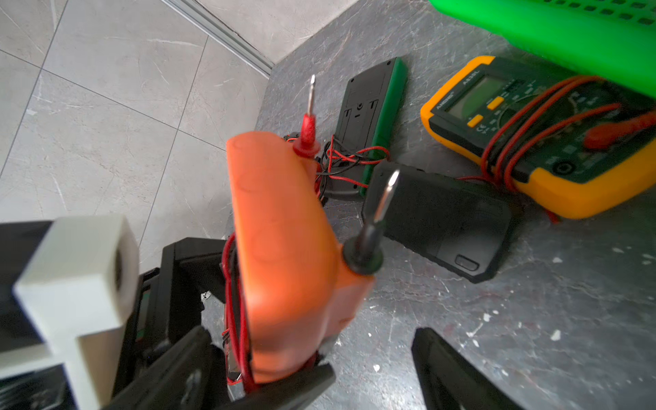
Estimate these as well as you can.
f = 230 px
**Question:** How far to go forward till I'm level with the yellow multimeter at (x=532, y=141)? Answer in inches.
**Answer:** 3.1 inches along the approach axis.

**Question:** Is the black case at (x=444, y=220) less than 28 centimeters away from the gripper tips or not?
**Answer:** Yes.

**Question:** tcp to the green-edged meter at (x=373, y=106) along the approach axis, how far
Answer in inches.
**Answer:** Estimated 9.4 inches.

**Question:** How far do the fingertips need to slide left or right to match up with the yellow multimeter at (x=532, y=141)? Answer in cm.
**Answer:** Just about 13.0 centimeters to the right.

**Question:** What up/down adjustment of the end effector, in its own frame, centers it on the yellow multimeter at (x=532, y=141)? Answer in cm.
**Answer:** The up/down offset of the yellow multimeter at (x=532, y=141) from the tool axis, in the end effector's frame, is 5.8 centimeters up.

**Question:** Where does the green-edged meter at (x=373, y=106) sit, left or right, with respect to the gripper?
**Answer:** Right, as far as I can tell.

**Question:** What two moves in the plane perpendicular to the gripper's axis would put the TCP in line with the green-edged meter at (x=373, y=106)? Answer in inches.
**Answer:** The gripper should go 2.6 inches to the right and 2.5 inches up.

